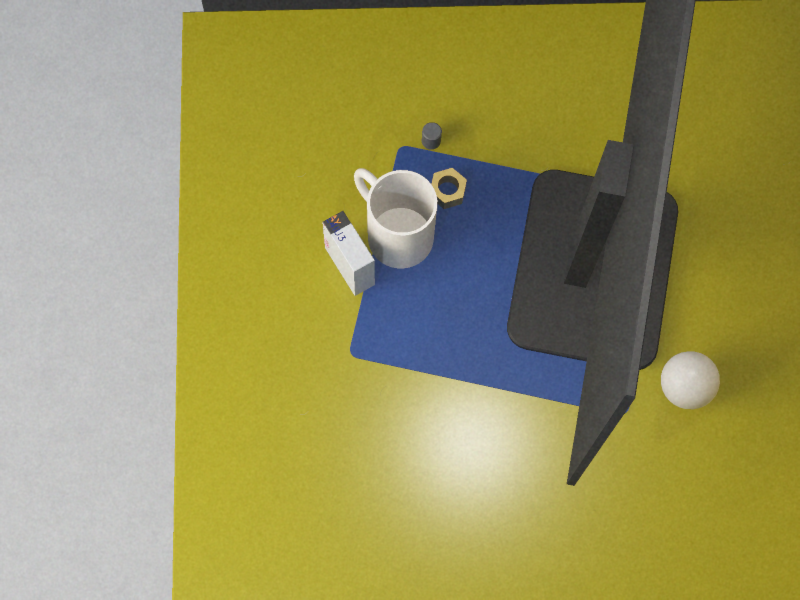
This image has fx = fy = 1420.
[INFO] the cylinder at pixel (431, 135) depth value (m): 1.64
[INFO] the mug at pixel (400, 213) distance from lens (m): 1.63
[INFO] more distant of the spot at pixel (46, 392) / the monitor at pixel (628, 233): spot at pixel (46, 392)
